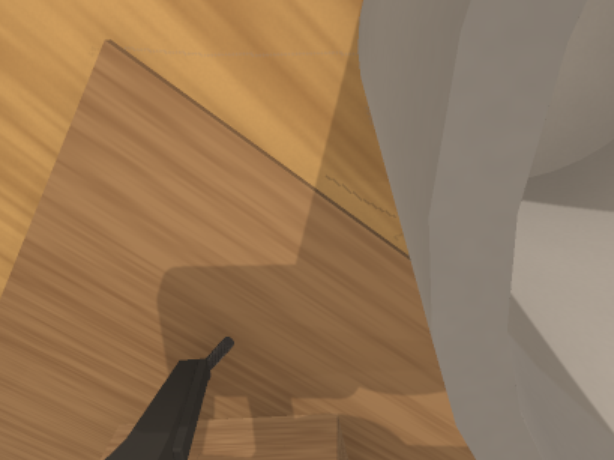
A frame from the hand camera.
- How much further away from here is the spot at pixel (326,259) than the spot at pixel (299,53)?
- 0.9 in
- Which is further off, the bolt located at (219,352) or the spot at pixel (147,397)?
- the spot at pixel (147,397)
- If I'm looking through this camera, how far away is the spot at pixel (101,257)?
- 4.6 in
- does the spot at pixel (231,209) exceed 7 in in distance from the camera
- no
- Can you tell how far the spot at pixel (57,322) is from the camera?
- 5.1 in
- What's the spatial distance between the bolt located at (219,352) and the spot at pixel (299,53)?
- 3.5 in
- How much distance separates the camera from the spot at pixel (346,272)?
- 4.4 in
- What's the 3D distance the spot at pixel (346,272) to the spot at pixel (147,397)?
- 3.7 in
